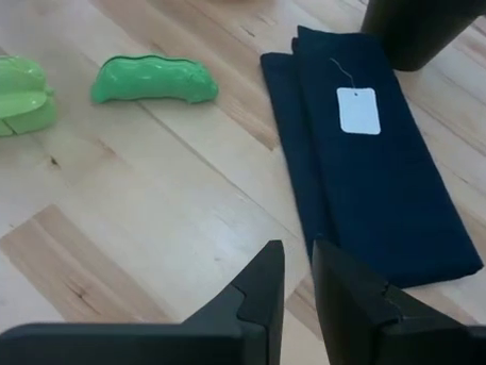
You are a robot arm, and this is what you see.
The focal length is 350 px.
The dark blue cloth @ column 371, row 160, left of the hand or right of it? Confirmed: right.
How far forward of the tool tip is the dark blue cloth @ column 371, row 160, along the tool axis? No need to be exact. 18 cm ahead.
